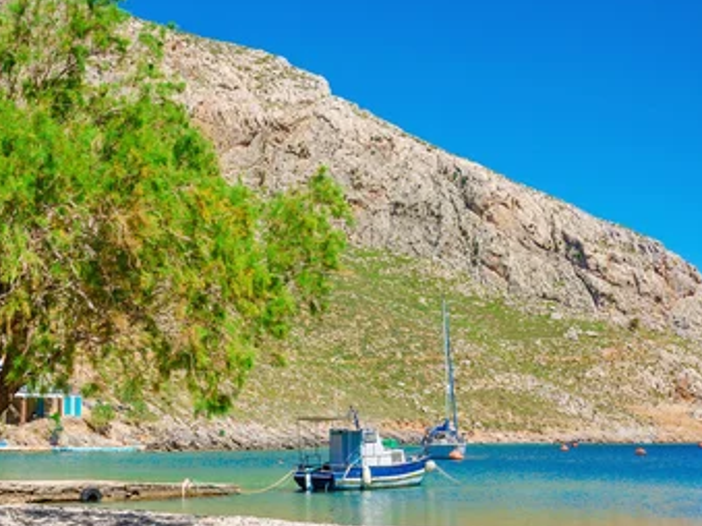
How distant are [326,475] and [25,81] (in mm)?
27677

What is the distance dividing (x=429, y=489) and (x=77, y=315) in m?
33.7

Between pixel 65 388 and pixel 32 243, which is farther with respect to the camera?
pixel 65 388

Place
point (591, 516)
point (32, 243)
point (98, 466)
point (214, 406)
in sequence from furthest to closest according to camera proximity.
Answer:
point (98, 466)
point (591, 516)
point (214, 406)
point (32, 243)

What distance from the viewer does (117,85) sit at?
16.8 meters

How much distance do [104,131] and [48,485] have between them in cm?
2070

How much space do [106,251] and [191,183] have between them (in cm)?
172

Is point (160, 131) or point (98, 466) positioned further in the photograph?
point (98, 466)

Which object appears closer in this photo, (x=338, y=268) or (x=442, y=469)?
(x=338, y=268)

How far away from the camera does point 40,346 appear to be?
44.5 ft

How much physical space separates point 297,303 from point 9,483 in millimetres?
19415

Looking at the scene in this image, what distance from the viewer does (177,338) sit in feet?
46.0

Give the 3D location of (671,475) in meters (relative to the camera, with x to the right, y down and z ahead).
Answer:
(20.48, 13.66, 64.60)

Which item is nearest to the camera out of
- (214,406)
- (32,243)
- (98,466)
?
(32,243)

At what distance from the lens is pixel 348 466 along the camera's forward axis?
41944 mm

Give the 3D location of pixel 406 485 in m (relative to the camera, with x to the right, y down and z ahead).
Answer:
(2.57, 10.34, 45.56)

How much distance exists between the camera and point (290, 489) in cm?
4158

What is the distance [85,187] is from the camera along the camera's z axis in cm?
1236

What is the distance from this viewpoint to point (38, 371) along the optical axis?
14.3 meters

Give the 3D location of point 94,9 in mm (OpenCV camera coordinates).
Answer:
(-4356, -4304, 16442)

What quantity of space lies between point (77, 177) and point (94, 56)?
17.7 ft

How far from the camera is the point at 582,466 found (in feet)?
235

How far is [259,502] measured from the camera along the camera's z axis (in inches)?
1357
